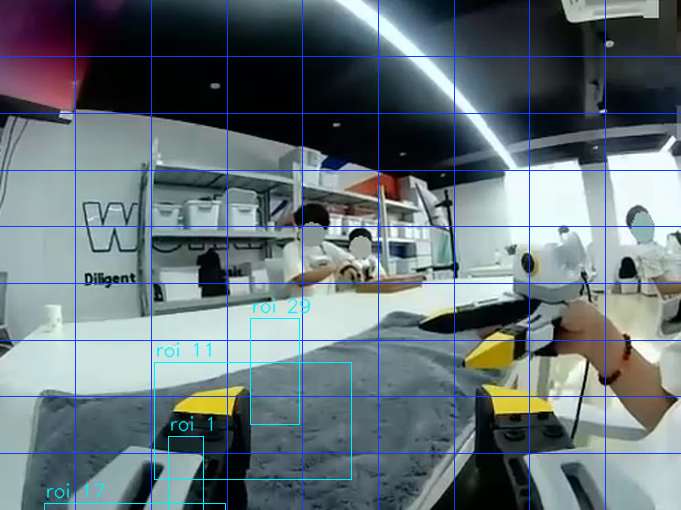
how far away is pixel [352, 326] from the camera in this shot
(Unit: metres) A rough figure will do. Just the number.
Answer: 0.7
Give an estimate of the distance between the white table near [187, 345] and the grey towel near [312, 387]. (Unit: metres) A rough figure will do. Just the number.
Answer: 0.4
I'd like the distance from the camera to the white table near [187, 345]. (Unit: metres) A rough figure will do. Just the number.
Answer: 0.5
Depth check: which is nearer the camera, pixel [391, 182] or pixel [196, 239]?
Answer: pixel [196, 239]
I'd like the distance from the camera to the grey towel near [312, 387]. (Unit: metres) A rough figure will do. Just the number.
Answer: 0.3
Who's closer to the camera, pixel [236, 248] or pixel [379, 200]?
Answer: pixel [236, 248]
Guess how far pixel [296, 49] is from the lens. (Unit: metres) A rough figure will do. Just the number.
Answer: 2.0
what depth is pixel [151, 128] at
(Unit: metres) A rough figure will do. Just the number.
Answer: 2.4
